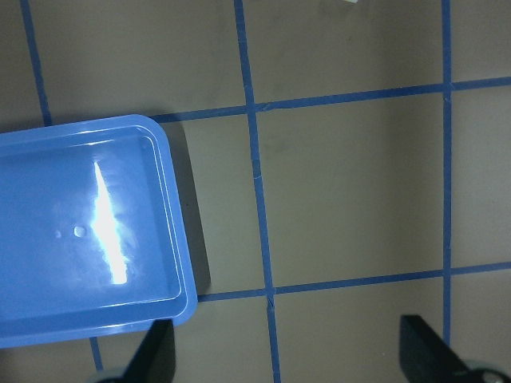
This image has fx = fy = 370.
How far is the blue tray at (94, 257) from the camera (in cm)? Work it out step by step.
True span: about 26.4 cm
Edge pixels: (72, 124), (100, 335)
Apparent span = sqrt((100 - 72)^2 + (335 - 124)^2) = 213 px
Distance from the camera = focal length * true span / apparent span = 370 * 26.4 / 213 = 45.9 cm
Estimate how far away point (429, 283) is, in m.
0.497
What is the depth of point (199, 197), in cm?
46.8
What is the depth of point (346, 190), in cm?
46.9
